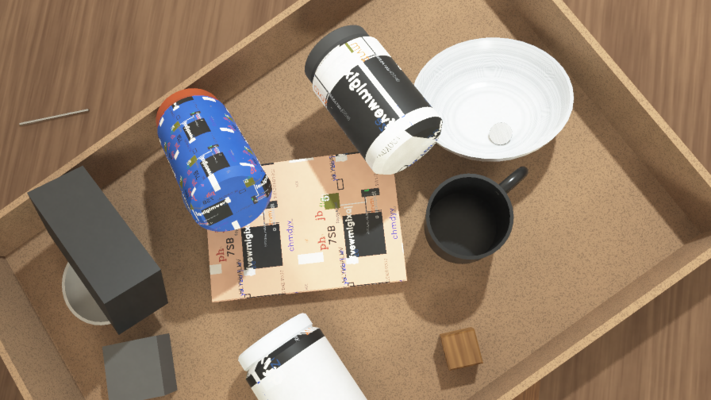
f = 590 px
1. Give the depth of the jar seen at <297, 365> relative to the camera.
Maybe 50 centimetres.
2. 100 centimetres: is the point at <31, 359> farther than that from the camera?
No
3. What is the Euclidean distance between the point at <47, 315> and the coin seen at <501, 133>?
49 centimetres or so.
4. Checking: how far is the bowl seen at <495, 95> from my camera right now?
Looks like 59 centimetres.
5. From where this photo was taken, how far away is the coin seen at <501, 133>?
The depth is 56 centimetres.
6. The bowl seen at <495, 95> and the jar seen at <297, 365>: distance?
About 32 centimetres, straight-line.
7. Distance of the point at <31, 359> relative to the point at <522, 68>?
Straight line: 55 centimetres.
